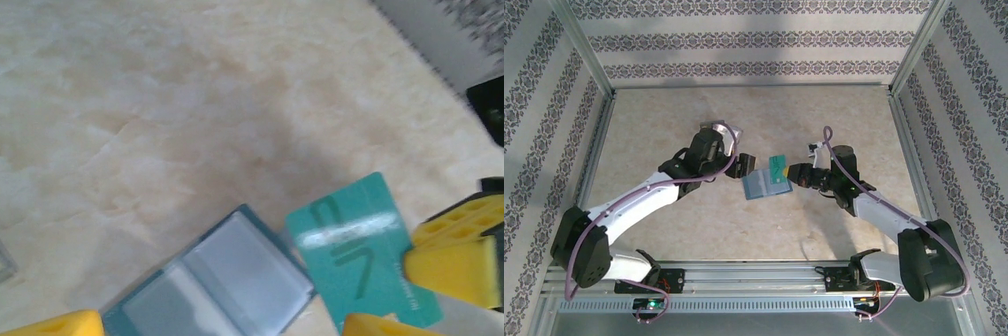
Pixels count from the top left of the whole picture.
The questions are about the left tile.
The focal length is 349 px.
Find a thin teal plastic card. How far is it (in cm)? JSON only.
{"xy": [358, 254], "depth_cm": 17.6}
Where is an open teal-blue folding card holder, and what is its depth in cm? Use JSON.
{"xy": [208, 310], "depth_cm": 26.7}
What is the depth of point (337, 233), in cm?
17.6
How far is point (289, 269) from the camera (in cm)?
30.4
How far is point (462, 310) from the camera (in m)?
0.350
